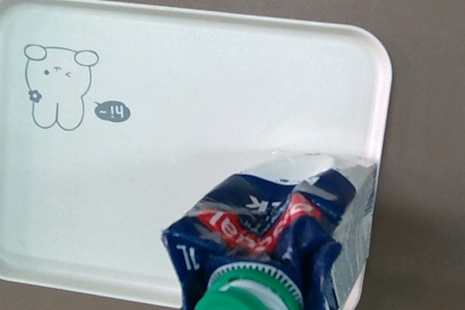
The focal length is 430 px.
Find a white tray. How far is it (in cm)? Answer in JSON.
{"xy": [78, 187], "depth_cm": 33.9}
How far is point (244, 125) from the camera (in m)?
0.32
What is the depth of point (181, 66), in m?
0.32
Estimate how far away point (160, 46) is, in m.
0.32
